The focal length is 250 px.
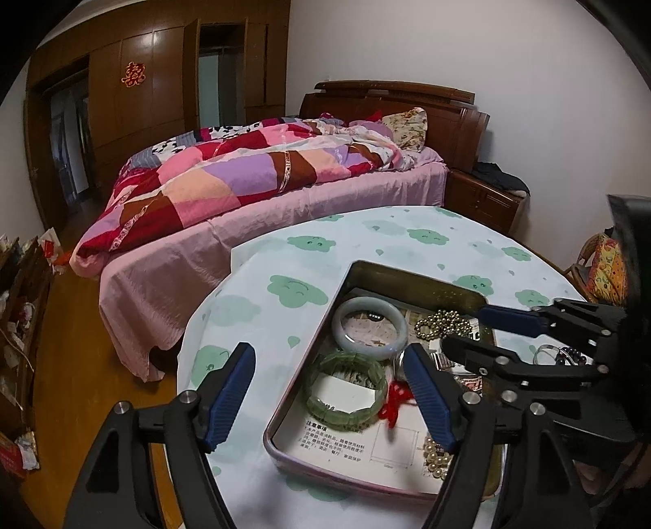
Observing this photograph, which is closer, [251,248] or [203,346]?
[203,346]

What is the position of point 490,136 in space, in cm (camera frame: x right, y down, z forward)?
(119.1, -105.8, 131.8)

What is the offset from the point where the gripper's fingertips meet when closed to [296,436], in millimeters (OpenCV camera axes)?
(-22, 72, 17)

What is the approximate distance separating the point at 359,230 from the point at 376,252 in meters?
0.059

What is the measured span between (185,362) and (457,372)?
0.876ft

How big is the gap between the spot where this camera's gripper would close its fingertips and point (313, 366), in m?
0.065

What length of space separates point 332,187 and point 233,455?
978 millimetres

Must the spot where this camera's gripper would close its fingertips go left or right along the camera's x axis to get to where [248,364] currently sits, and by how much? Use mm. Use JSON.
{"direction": "left", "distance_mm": 36}

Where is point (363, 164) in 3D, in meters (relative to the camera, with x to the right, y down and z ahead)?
(0.173, -0.568, 1.124)

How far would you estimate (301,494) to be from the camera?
117 mm

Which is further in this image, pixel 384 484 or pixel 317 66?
pixel 317 66

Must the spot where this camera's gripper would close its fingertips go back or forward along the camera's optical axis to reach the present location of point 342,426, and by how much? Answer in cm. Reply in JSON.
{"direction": "forward", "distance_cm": 3.0}

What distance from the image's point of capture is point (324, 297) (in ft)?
0.880

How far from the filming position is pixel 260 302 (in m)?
0.251

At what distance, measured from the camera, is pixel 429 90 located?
137.9 cm

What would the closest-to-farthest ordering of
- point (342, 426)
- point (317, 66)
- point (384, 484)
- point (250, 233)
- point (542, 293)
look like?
1. point (384, 484)
2. point (342, 426)
3. point (542, 293)
4. point (250, 233)
5. point (317, 66)

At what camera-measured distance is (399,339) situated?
0.214 m

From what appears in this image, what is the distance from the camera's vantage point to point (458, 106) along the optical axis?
4.238 feet

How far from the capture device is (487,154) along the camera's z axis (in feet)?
4.637

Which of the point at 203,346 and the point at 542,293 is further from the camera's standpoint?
the point at 542,293

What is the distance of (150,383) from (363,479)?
0.949 metres

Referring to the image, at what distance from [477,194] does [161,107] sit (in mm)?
3208

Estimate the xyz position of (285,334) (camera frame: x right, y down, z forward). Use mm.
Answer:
(-39, 49, 224)

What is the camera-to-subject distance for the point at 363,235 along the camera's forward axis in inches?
14.57

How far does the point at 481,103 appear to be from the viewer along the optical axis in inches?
48.51

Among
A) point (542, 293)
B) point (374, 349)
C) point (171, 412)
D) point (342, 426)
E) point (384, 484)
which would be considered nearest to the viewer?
point (171, 412)

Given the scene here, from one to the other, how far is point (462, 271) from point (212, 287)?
707 mm
